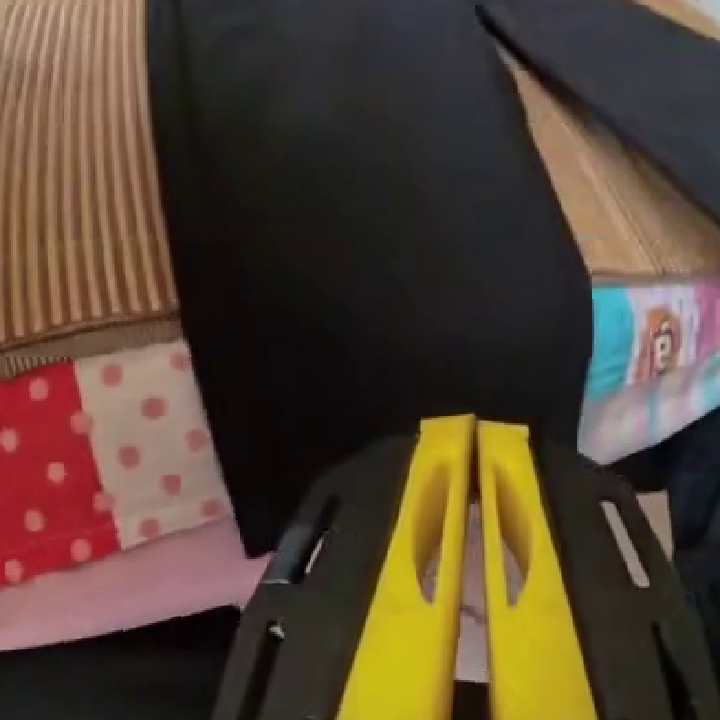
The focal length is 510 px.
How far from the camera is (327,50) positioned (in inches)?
14.39

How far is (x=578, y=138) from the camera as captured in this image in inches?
18.54

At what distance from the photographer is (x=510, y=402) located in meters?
0.308

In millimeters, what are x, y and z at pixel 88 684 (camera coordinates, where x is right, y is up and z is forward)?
(-139, -145, 202)

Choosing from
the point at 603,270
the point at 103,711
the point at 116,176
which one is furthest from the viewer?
the point at 603,270

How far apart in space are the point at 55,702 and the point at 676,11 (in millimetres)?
1653

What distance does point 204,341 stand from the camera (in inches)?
10.05

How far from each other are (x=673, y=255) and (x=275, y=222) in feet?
1.300

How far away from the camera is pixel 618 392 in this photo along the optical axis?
0.404 m

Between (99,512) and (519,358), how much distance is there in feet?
0.824

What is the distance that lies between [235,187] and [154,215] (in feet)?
0.159

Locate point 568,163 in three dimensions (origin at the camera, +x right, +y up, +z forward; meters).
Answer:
(0.187, 0.190, 0.444)

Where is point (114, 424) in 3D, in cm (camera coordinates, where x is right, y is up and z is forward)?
(-11.7, -2.7, 23.3)

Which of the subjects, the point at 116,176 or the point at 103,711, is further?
the point at 116,176

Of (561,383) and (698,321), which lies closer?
(561,383)

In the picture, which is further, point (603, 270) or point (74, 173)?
point (603, 270)

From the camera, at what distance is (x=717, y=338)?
1.583 ft

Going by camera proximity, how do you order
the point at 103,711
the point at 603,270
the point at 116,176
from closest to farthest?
1. the point at 103,711
2. the point at 116,176
3. the point at 603,270

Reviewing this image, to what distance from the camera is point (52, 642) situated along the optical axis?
0.678 ft

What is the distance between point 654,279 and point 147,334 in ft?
1.370

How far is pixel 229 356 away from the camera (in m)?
0.258

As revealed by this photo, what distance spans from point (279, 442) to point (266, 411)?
0.66 inches

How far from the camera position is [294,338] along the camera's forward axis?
0.273 meters
